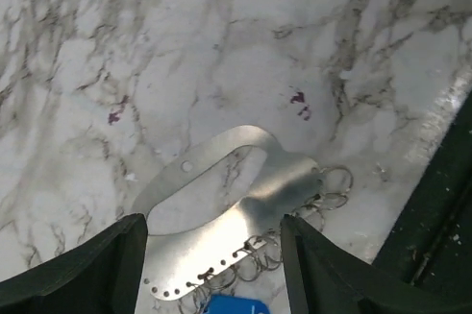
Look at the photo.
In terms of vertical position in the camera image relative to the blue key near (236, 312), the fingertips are further up.
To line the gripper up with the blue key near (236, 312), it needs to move 1 centimetre right.
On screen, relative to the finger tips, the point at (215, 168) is higher.
